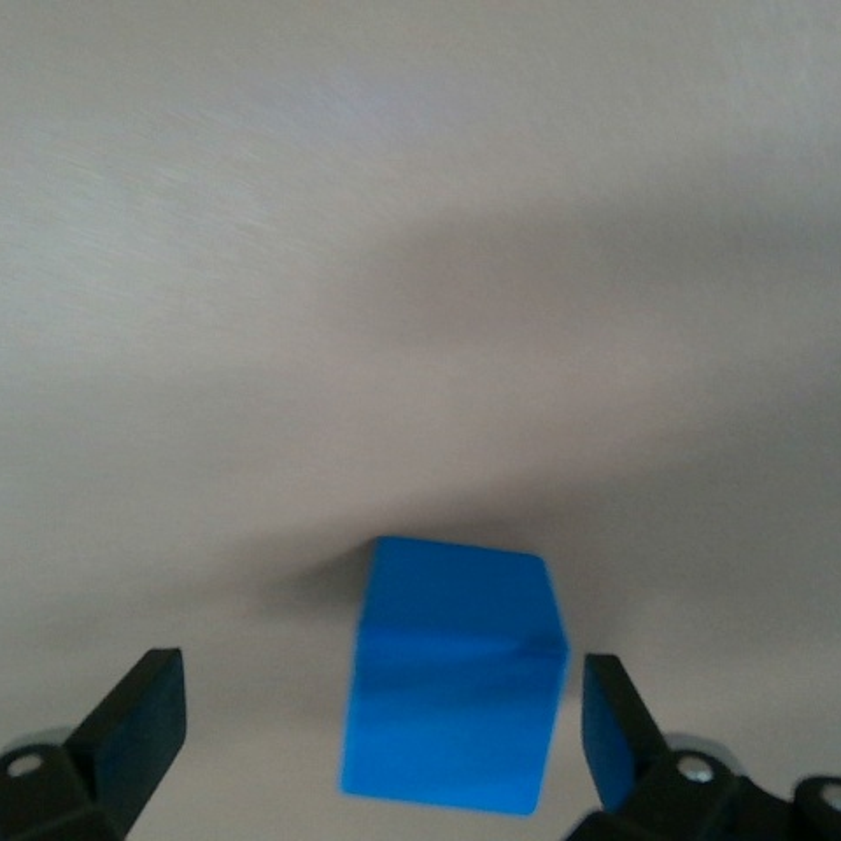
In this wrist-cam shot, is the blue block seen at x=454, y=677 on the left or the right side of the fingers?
right
